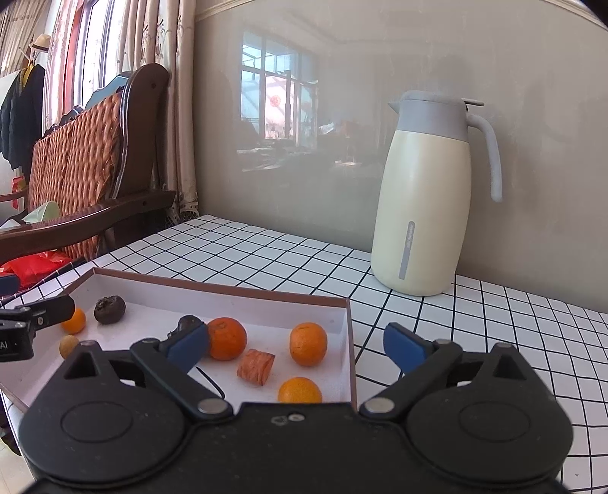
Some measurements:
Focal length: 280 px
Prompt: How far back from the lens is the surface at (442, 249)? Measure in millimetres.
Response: Close to 334 mm.

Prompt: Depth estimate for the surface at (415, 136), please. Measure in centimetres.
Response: The depth is 30.5 cm.

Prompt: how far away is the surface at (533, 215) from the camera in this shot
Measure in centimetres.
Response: Roughly 34.7 cm from the viewpoint.

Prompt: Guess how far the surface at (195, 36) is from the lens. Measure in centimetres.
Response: It's about 54.1 cm away.

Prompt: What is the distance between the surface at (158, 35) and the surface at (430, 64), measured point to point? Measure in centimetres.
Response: It's about 67.4 cm.

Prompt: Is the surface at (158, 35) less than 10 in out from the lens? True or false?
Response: false

